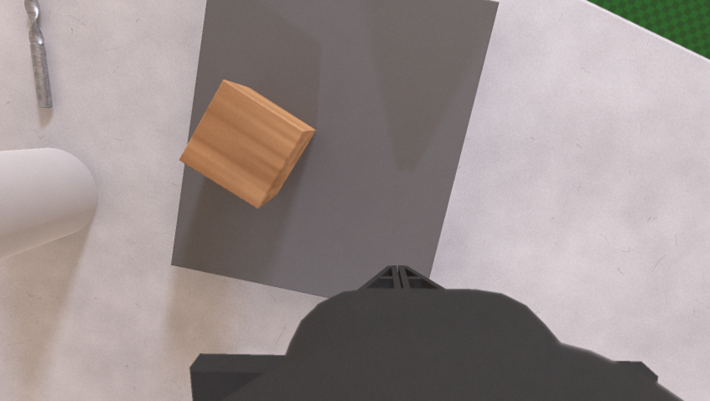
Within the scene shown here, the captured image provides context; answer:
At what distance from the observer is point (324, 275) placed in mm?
197

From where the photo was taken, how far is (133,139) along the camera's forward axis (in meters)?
0.21

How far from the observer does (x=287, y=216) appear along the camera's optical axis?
193mm

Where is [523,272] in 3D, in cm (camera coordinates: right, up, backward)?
(8.7, -3.7, -21.9)

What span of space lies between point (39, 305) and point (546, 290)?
0.27 metres

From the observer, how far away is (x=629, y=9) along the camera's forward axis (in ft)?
3.45

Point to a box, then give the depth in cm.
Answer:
(362, 146), 18.6 cm

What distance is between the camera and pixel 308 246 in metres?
0.20

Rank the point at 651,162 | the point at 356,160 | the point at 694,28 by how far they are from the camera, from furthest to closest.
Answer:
the point at 694,28 > the point at 651,162 > the point at 356,160

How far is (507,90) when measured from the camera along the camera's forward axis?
204 mm

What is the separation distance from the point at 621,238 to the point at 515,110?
0.279 feet

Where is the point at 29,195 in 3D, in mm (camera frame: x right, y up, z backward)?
(-135, 2, -176)

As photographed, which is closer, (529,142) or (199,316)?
(529,142)

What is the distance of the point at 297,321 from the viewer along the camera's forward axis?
0.23m

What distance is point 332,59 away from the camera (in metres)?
0.18

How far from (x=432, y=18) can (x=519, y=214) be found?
104 millimetres

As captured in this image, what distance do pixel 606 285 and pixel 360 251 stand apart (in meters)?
0.13

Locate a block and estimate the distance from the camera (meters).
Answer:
[246,143], 0.154 meters

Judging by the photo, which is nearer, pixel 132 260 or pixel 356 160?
pixel 356 160
